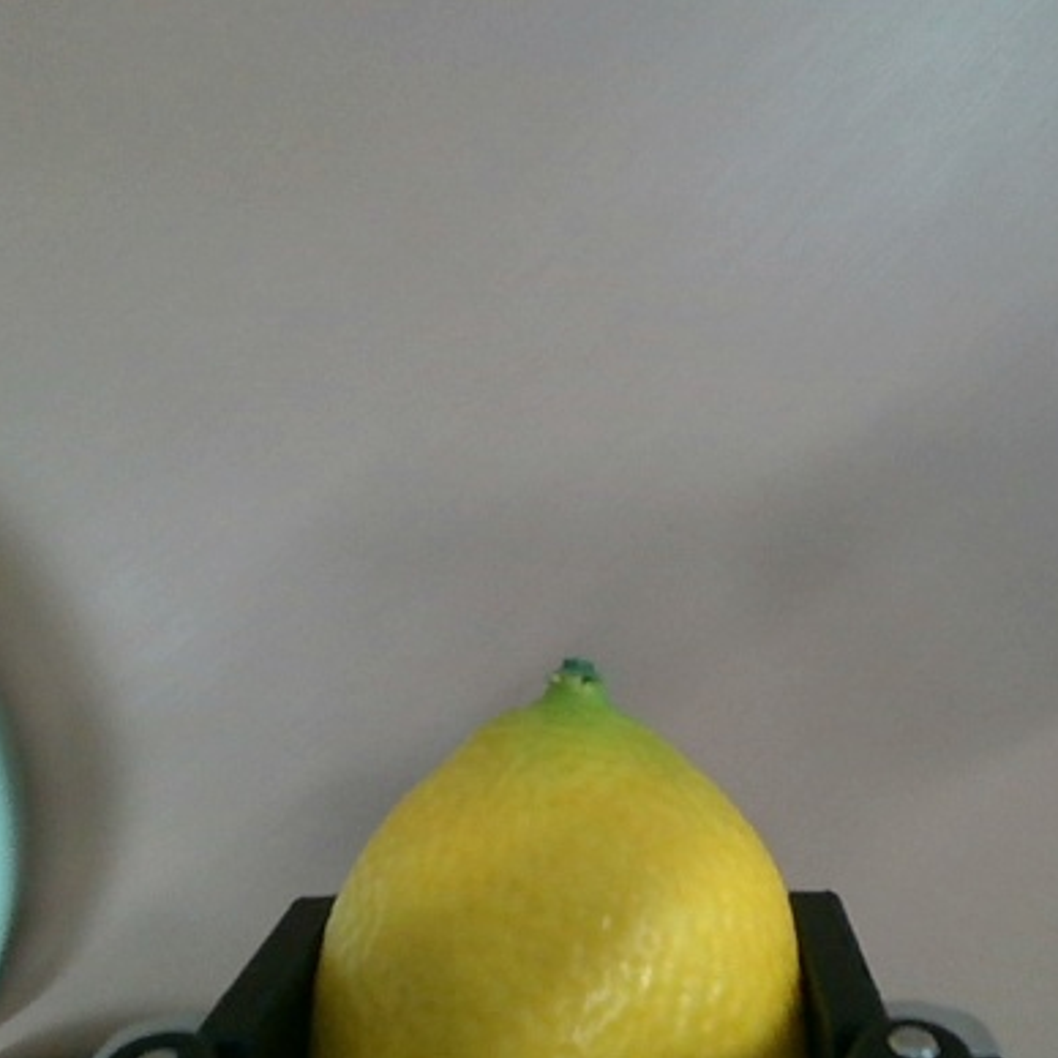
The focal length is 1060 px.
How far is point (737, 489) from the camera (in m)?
0.25
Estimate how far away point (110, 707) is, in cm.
26.9
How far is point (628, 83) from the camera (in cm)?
23.5
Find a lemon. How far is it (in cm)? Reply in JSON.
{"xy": [560, 977], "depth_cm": 12.7}
